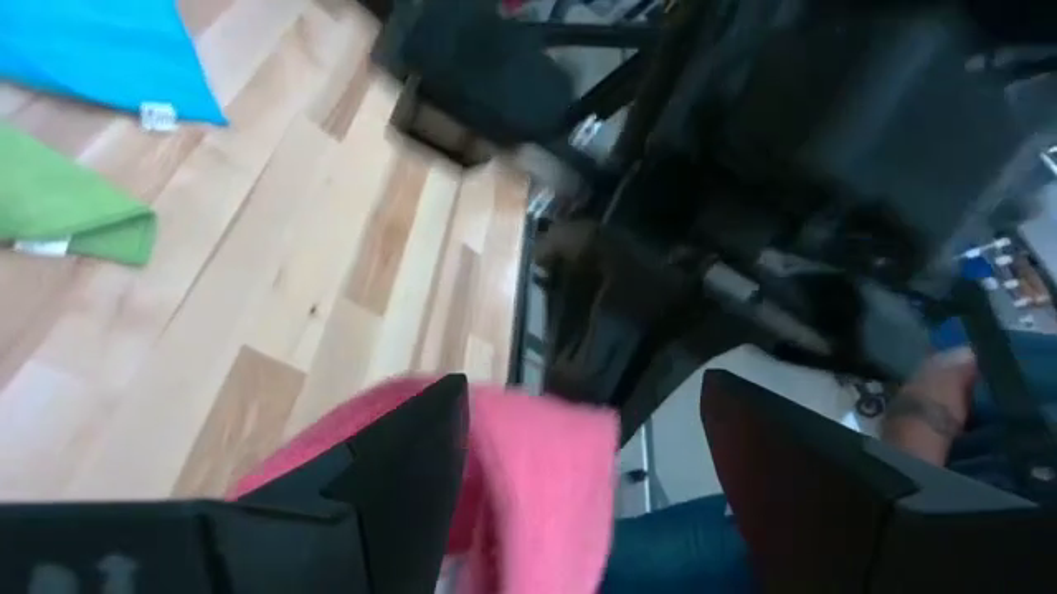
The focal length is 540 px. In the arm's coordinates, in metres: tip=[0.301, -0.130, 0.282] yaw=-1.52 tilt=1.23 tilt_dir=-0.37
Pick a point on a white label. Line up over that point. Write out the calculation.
White label: at (156, 113)
Going straight down, the gripper lands at: (118, 592)
Error right in the picture ≈ -0.105 m, after correcting for the viewing angle (in raw pixels, the point is right of the landing spot)
Error up in the picture ≈ 0.279 m
Picture right, in the arm's axes = (cos(yaw), sin(yaw)) = (cos(-1.52), sin(-1.52)) = (0.051, -0.999)
Picture up, in the arm's axes = (-sin(yaw), cos(yaw)) = (0.999, 0.051)
Move = error right × picture right + error up × picture up = -0.105 × (0.051, -0.999) + 0.279 × (0.999, 0.051) = (0.273, 0.119) m
Target = tip + move = (0.301, -0.130) + (0.273, 0.119) = (0.574, -0.011) m
Distance to move = √(0.273² + 0.119²) = 0.298 m
Lined up before moving (within 0.02 m)? 0.298 ≥ 0.02, so no
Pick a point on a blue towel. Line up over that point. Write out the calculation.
Blue towel: at (93, 50)
Going straight down, the gripper lands at: (118, 592)
Error right in the picture ≈ -0.152 m
Error up in the picture ≈ 0.298 m
Picture right, in the arm's axes = (cos(yaw), sin(yaw)) = (cos(-1.52), sin(-1.52)) = (0.051, -0.999)
Picture up, in the arm's axes = (-sin(yaw), cos(yaw)) = (0.999, 0.051)
Move = error right × picture right + error up × picture up = -0.152 × (0.051, -0.999) + 0.298 × (0.999, 0.051) = (0.290, 0.167) m
Target = tip + move = (0.301, -0.130) + (0.290, 0.167) = (0.591, 0.037) m
Distance to move = √(0.290² + 0.167²) = 0.335 m
Lined up before moving (within 0.02 m)? 0.335 ≥ 0.02, so no
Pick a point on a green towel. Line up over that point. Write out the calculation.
Green towel: at (63, 207)
Going straight down, the gripper lands at: (118, 592)
Error right in the picture ≈ -0.110 m
Error up in the picture ≈ 0.176 m
Picture right, in the arm's axes = (cos(yaw), sin(yaw)) = (cos(-1.52), sin(-1.52)) = (0.051, -0.999)
Picture up, in the arm's axes = (-sin(yaw), cos(yaw)) = (0.999, 0.051)
Move = error right × picture right + error up × picture up = -0.110 × (0.051, -0.999) + 0.176 × (0.999, 0.051) = (0.170, 0.119) m
Target = tip + move = (0.301, -0.130) + (0.170, 0.119) = (0.471, -0.011) m
Distance to move = √(0.170² + 0.119²) = 0.208 m
Lined up before moving (within 0.02 m)? 0.208 ≥ 0.02, so no
